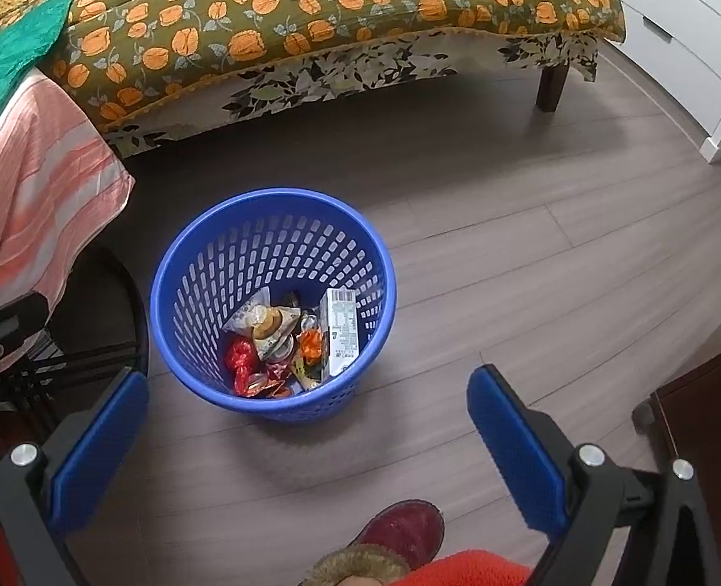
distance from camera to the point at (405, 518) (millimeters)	456
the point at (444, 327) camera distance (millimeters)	632
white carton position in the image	(342, 333)
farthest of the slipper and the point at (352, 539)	point at (352, 539)
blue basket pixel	(179, 306)
